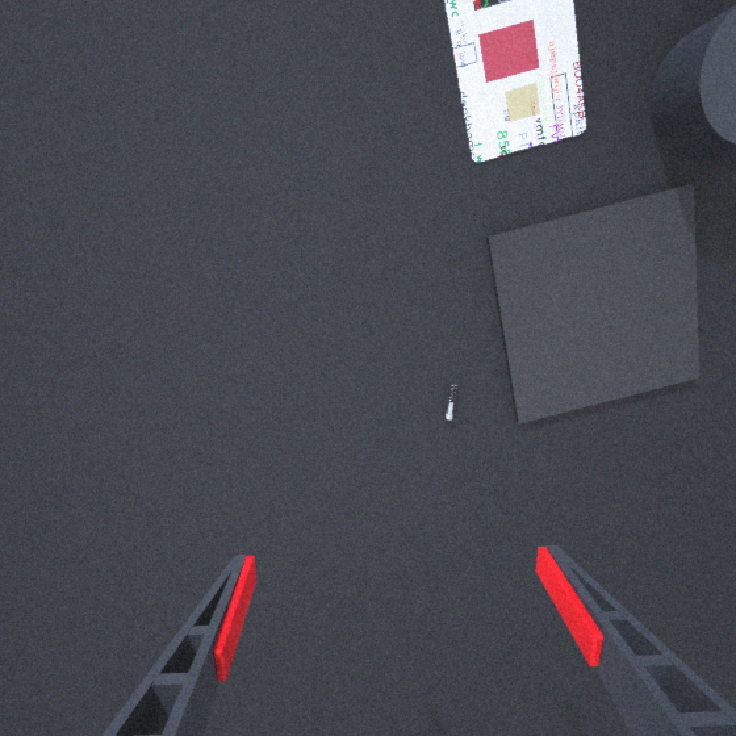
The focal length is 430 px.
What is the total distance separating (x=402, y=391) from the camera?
227 millimetres

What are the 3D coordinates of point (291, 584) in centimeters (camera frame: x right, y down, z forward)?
(-4.6, 13.1, 25.7)

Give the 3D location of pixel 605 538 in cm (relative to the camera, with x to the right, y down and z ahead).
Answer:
(14.6, 10.4, 26.1)

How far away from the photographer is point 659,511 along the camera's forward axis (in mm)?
258

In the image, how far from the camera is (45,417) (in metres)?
0.220

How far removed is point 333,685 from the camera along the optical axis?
0.281 meters

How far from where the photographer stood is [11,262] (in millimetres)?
198

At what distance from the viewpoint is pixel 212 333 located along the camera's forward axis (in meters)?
0.213

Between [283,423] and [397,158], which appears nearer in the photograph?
[397,158]

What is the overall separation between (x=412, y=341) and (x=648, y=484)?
16.9cm

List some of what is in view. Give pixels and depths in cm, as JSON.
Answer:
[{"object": "bolt", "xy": [451, 402], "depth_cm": 22.6}, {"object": "tile", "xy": [598, 302], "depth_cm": 21.6}, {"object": "card", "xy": [517, 72], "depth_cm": 18.8}]

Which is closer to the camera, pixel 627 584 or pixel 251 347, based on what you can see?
pixel 251 347

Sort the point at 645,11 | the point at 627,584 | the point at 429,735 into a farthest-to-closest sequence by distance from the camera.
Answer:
the point at 429,735 → the point at 627,584 → the point at 645,11

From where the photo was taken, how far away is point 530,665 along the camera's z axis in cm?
28.6

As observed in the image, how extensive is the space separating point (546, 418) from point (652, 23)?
188mm

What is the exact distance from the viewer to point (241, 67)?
0.598ft

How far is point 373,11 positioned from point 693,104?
0.138 meters

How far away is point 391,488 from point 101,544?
0.550 ft
